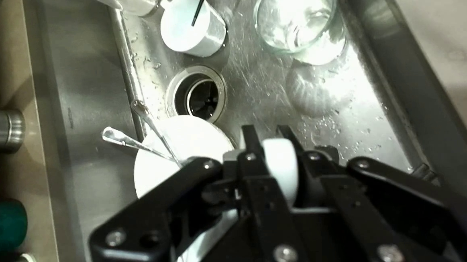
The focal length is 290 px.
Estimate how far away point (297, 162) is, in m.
0.132
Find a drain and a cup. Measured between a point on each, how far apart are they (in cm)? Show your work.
Drain: at (195, 94), depth ≈ 49.1 cm
Cup: at (197, 40), depth ≈ 42.2 cm
Offset in the image plane ≈ 7.2 cm
Depth offset = 49.1 - 42.2 = 6.9 cm
Total distance = √(offset in the image plane² + depth offset²) = √(7.2² + 6.9²) = 10.0 cm
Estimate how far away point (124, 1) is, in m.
0.507
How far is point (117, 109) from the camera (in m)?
0.509
